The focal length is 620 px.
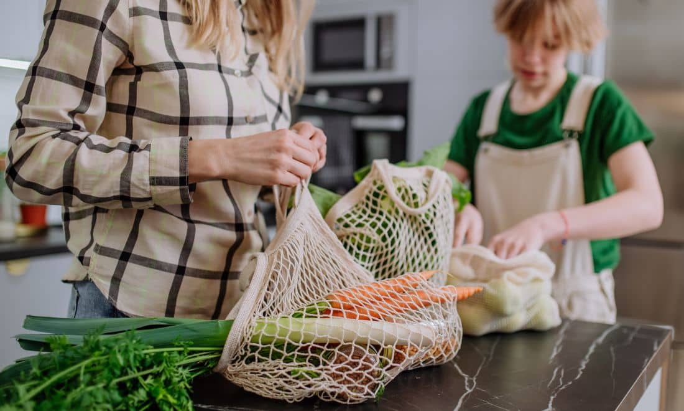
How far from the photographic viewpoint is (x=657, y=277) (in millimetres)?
2184

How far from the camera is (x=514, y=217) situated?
161cm

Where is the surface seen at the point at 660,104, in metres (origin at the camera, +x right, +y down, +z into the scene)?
(1.12, -0.35, 2.16)

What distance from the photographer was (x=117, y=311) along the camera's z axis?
807 millimetres

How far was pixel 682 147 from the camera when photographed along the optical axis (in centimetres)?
212

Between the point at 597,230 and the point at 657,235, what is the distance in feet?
3.56

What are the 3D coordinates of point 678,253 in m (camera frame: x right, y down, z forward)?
(1.18, 0.17, 2.16)

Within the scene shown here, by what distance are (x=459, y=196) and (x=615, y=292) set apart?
1.45 meters

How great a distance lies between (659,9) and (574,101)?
3.22ft

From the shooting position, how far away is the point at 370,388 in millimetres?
699

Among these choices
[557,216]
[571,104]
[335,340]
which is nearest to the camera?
[335,340]

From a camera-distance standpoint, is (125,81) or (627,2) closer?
(125,81)

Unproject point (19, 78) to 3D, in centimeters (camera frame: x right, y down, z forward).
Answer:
(-51, -20, 98)

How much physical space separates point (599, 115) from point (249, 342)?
1093 mm

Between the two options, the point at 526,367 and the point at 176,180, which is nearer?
the point at 176,180

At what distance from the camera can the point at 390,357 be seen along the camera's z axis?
2.29 feet

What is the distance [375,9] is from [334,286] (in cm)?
254

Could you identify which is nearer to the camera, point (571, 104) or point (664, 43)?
point (571, 104)

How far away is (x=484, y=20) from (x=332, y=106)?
809 mm

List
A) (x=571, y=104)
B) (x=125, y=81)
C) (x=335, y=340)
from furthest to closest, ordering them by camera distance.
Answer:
(x=571, y=104) → (x=125, y=81) → (x=335, y=340)

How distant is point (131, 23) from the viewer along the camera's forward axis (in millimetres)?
753

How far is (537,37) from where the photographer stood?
4.54ft

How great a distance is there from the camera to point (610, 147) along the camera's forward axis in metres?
1.39
